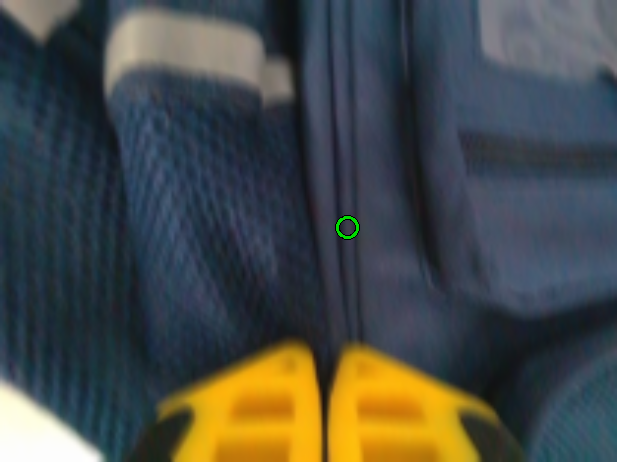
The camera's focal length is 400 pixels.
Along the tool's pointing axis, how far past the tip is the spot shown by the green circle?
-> 1.7 cm.
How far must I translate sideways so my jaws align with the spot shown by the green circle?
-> Right by 0.5 cm.
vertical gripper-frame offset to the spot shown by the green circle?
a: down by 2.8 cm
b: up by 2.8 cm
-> b
